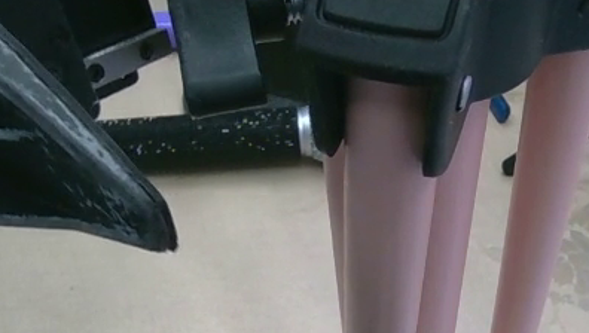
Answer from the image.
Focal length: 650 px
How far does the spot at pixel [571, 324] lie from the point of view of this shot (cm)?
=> 39.6 centimetres or so.
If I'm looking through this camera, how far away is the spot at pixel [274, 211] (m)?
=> Looks like 0.480 metres.
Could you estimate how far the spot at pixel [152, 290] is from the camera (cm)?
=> The camera is 43.6 centimetres from the spot at pixel [152, 290].
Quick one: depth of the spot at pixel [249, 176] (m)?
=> Around 0.508 metres.
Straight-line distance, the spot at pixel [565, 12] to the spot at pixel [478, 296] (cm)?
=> Around 34.5 centimetres.
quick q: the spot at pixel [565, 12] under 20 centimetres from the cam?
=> yes
